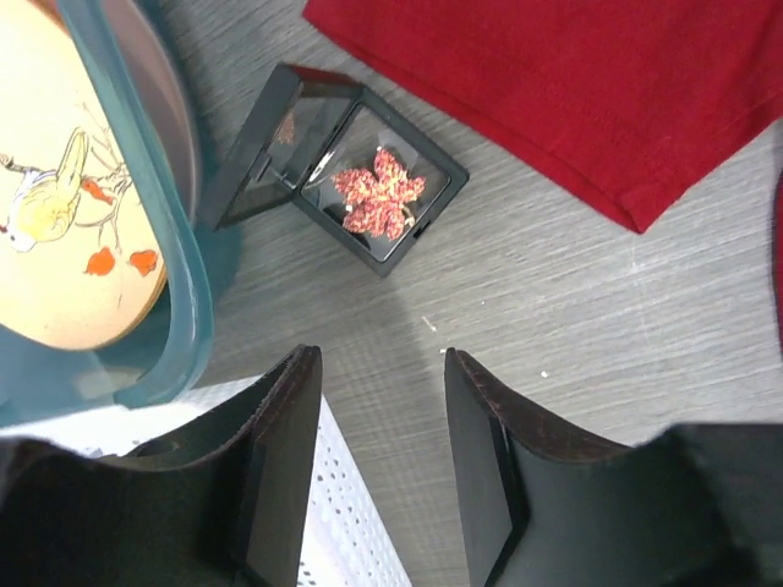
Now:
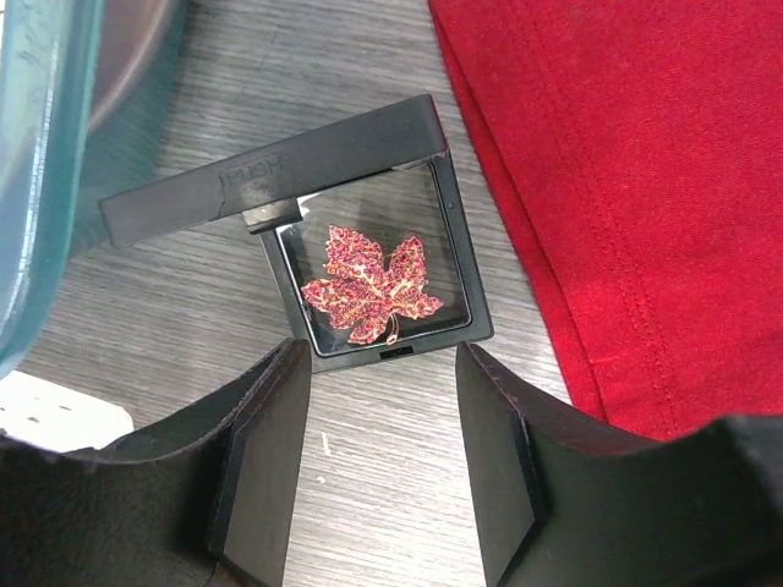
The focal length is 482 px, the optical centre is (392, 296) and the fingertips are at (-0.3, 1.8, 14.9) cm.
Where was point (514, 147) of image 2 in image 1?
[403, 57]
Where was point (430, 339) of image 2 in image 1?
[435, 206]
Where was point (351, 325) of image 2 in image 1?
[384, 229]
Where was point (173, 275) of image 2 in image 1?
[282, 272]
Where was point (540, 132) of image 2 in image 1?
[409, 37]
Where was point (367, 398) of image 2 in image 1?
[433, 274]
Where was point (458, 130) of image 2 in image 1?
[368, 73]
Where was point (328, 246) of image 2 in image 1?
[337, 189]
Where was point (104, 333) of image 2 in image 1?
[269, 333]
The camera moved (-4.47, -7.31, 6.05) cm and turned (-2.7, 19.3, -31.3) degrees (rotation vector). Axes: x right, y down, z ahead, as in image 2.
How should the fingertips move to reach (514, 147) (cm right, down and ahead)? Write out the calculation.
Same point in image 1: (403, 57)
Lens distortion: small
Corrected for the turn = (403, 57) rotated by (2.7, -19.3, 31.3) degrees = (379, 26)
Shift in x = 379 − 514 = -135 px
Pixels from centre = 379 − 392 = -13 px
Depth = (focal length × move right − pixels from centre × move ahead) / shift = (482 × (-4.47) − (-13) × 6.05) / (-135) = (-2154.54 − (-78.65)) / (-135) = -2075.89 / (-135) = 15.4 cm
Right of the camera = (x − centre x) × depth / focal length = (514 − 392) × 15.4 / 482 = 3.9 cm
Down from the camera = (y − centre y) × depth / focal length = (147 − 296) × 15.4 / 482 = -4.8 cm
From the fingertips = (right, down, depth) − fingertips = (3.9, -4.8, 15.4) − (-0.3, 1.8, 14.9) = (4.2, -6.6, 0.5) cm
Between the fingers? no
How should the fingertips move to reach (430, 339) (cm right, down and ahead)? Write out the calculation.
Same point in image 1: (435, 206)
Lens distortion: small
Corrected for the turn = (435, 206) rotated by (2.7, -19.3, 31.3) degrees = (326, 174)
Shift in y = 174 − 339 = -165 px
Pixels from centre = 174 − 296 = -122 px
Depth = (focal length × move down − pixels from centre × move ahead) / shift = (482 × (-7.31) − (-122) × 6.05) / (-165) = (-3523.42 − (-738.1)) / (-165) = -2785.32 / (-165) = 16.9 cm
Right of the camera = (x − centre x) × depth / focal length = (430 − 392) × 16.9 / 482 = 1.3 cm
Down from the camera = (y − centre y) × depth / focal length = (339 − 296) × 16.9 / 482 = 1.5 cm
From the fingertips = (right, down, depth) − fingertips = (1.3, 1.5, 16.9) − (-0.3, 1.8, 14.9) = (1.6, -0.3, 2.0) cm
Between the fingers? maybe
